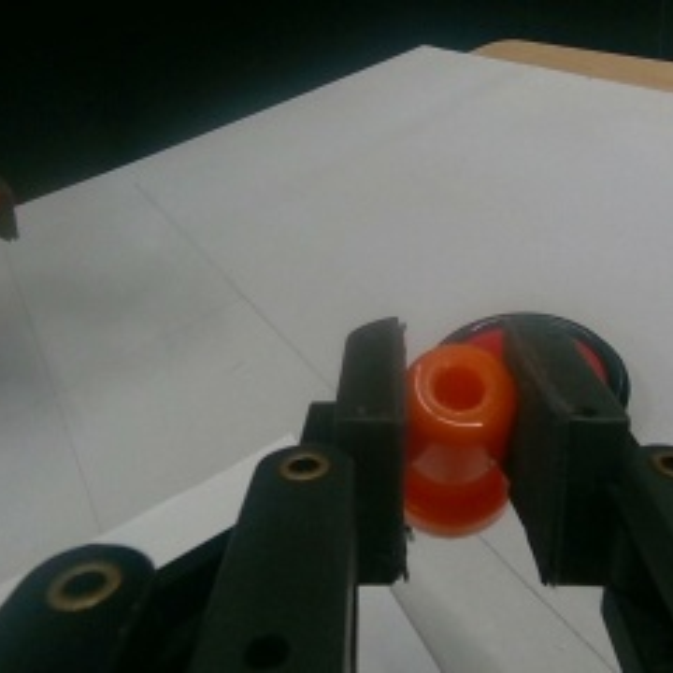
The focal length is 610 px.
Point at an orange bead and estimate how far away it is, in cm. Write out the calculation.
Position in the image: (461, 385)
Endpoints: (461, 346), (461, 534)
Size in the image = 534 - 346 = 188 px
Real size ≈ 2.9 cm
Depth = focal length × real size / size in the image = 610 × 2.9 / 188 = 9.4 cm
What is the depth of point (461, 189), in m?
0.34
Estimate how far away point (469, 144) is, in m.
0.38
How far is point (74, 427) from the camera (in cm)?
24.1
